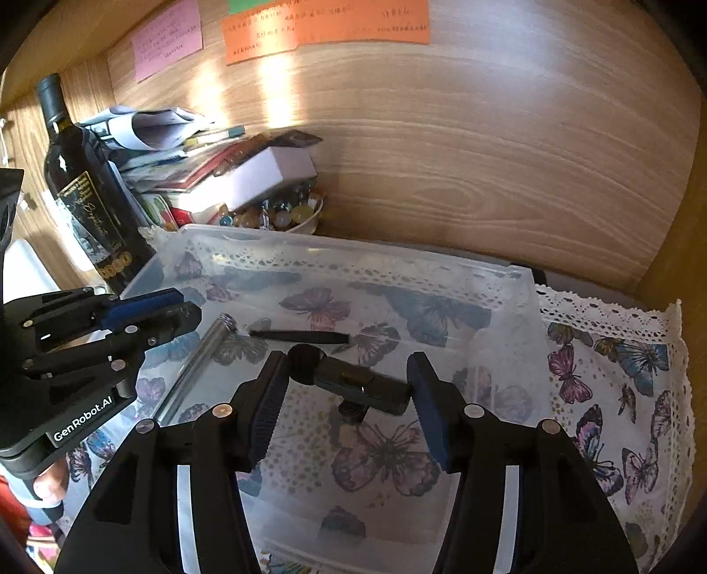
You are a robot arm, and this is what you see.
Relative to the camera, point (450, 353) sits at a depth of 18.4 cm.
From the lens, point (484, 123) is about 18.0 cm away.
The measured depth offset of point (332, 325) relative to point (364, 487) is 7.9 cm.
